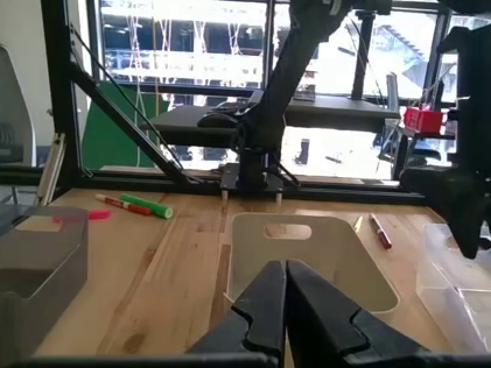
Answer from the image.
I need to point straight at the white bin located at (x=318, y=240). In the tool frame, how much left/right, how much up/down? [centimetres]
Right 7.0 centimetres, down 13.9 centimetres.
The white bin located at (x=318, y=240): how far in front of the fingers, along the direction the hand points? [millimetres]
321 millimetres.
